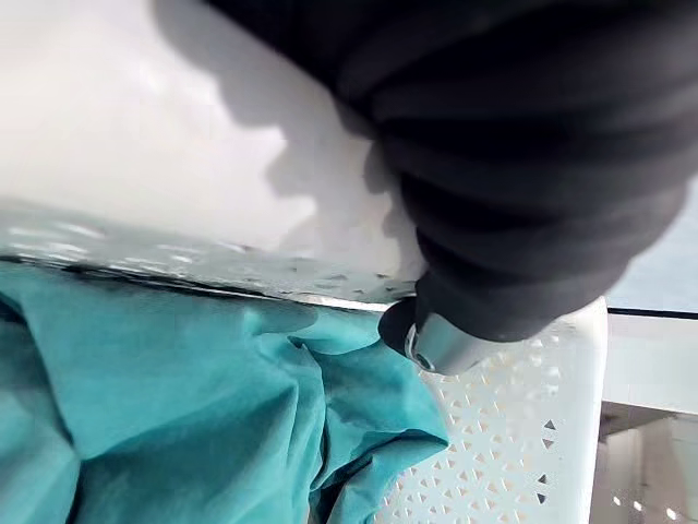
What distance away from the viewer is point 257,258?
69 millimetres

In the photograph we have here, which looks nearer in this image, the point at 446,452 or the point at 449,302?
the point at 449,302

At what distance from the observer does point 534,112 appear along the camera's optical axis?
4.5 centimetres

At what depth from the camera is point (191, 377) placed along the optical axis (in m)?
0.10

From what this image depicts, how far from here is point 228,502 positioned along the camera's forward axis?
9.7 cm

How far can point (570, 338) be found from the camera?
0.18 m

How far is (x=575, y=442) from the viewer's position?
16.7 cm

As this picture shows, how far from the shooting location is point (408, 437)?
0.19 m

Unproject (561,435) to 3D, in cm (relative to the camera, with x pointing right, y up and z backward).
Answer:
(10.5, -8.4, -17.1)

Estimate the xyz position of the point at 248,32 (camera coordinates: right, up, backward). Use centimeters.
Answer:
(-1.6, 3.5, -4.8)

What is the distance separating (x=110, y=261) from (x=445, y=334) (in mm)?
84

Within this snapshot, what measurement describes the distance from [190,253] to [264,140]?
0.03 metres

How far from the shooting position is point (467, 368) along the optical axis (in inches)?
3.99

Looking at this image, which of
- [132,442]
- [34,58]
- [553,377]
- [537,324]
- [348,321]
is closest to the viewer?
[34,58]

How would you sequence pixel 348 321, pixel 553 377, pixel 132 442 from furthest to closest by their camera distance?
pixel 553 377, pixel 348 321, pixel 132 442

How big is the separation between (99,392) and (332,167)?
8.5 centimetres

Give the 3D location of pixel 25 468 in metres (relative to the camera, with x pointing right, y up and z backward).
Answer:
(-0.080, -0.047, -0.078)

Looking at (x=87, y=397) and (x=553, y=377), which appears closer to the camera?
(x=87, y=397)

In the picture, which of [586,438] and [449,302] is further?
[586,438]

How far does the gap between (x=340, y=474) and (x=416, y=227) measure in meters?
0.17

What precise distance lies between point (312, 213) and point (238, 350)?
59mm

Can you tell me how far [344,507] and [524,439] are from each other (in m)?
0.11

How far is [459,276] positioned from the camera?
70mm
